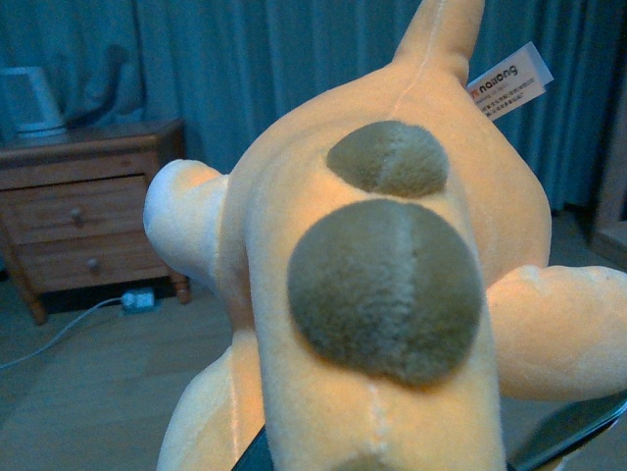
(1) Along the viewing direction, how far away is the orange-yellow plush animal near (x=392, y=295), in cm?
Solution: Estimated at 5.3 centimeters.
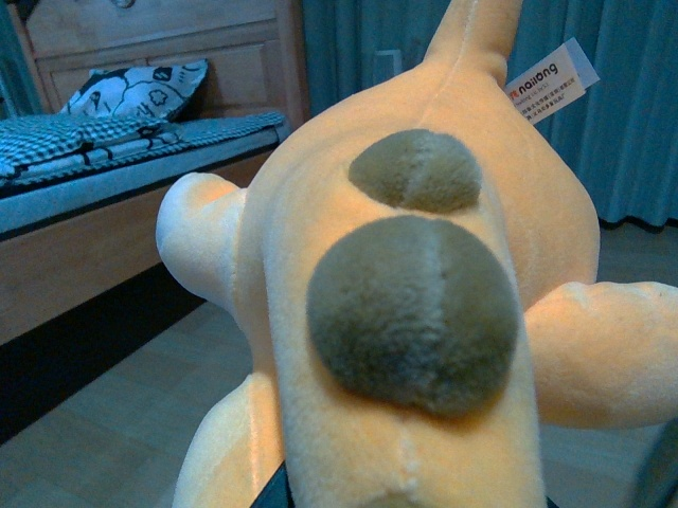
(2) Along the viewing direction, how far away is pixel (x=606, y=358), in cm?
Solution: Estimated at 10.0 centimeters.
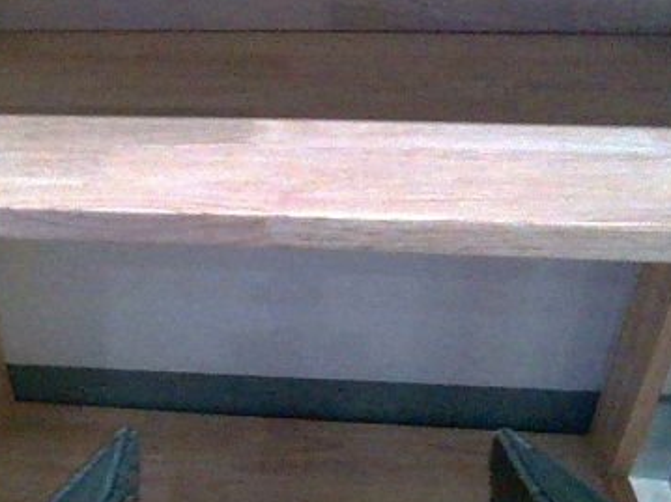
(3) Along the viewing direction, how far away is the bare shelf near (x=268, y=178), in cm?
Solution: Estimated at 35.0 centimeters.
